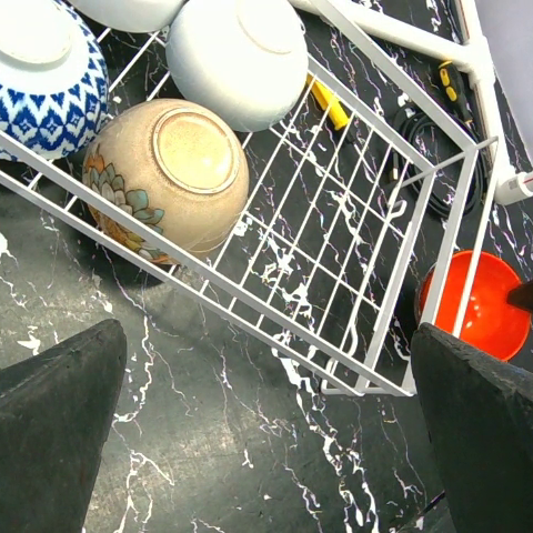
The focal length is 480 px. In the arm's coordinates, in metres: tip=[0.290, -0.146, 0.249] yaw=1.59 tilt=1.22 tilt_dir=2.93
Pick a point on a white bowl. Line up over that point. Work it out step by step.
White bowl: at (235, 47)
Going straight down, the gripper lands at: (95, 373)
Gap right in the image ≈ 0.051 m
Gap up in the image ≈ 0.224 m
Image right, in the arm's axes = (cos(yaw), sin(yaw)) = (cos(1.59), sin(1.59)) = (-0.019, 1.000)
Image up, in the arm's axes = (-sin(yaw), cos(yaw)) = (-1.000, -0.019)
Move = gap right × image right + gap up × image up = 0.051 × (-0.019, 1.000) + 0.224 × (-1.000, -0.019) = (-0.225, 0.047) m
New position = tip + move = (0.290, -0.146) + (-0.225, 0.047) = (0.065, -0.099) m
Length of the move = √((-0.225)² + 0.047²) = 0.230 m
Lined up already (within 0.02 m)? 0.230 ≥ 0.02, so no
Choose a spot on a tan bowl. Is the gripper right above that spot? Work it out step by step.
Tan bowl: at (167, 161)
Going straight down, the gripper lands at: (95, 373)
Gap right in the image ≈ 0.005 m
Gap up in the image ≈ 0.118 m
Image right, in the arm's axes = (cos(yaw), sin(yaw)) = (cos(1.59), sin(1.59)) = (-0.019, 1.000)
Image up, in the arm's axes = (-sin(yaw), cos(yaw)) = (-1.000, -0.019)
Move = gap right × image right + gap up × image up = 0.005 × (-0.019, 1.000) + 0.118 × (-1.000, -0.019) = (-0.118, 0.003) m
New position = tip + move = (0.290, -0.146) + (-0.118, 0.003) = (0.172, -0.143) m
Length of the move = √((-0.118)² + 0.003²) = 0.118 m
Lined up (within 0.02 m)? 0.118 ≥ 0.02, so no
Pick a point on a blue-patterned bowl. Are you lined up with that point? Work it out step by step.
Blue-patterned bowl: at (7, 52)
Going straight down, the gripper lands at: (95, 373)
Gap right in the image ≈ -0.086 m
Gap up in the image ≈ 0.158 m
Image right, in the arm's axes = (cos(yaw), sin(yaw)) = (cos(1.59), sin(1.59)) = (-0.019, 1.000)
Image up, in the arm's axes = (-sin(yaw), cos(yaw)) = (-1.000, -0.019)
Move = gap right × image right + gap up × image up = -0.086 × (-0.019, 1.000) + 0.158 × (-1.000, -0.019) = (-0.156, -0.089) m
New position = tip + move = (0.290, -0.146) + (-0.156, -0.089) = (0.134, -0.235) m
Length of the move = √((-0.156)² + (-0.089)²) = 0.180 m
Lined up (within 0.02 m)? 0.180 ≥ 0.02, so no
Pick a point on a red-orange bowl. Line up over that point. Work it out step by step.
Red-orange bowl: at (496, 322)
Going straight down, the gripper lands at: (95, 373)
Gap right in the image ≈ 0.373 m
Gap up in the image ≈ 0.061 m
Image right, in the arm's axes = (cos(yaw), sin(yaw)) = (cos(1.59), sin(1.59)) = (-0.019, 1.000)
Image up, in the arm's axes = (-sin(yaw), cos(yaw)) = (-1.000, -0.019)
Move = gap right × image right + gap up × image up = 0.373 × (-0.019, 1.000) + 0.061 × (-1.000, -0.019) = (-0.068, 0.372) m
New position = tip + move = (0.290, -0.146) + (-0.068, 0.372) = (0.222, 0.226) m
Length of the move = √((-0.068)² + 0.372²) = 0.378 m
Lined up already (within 0.02 m)? 0.378 ≥ 0.02, so no
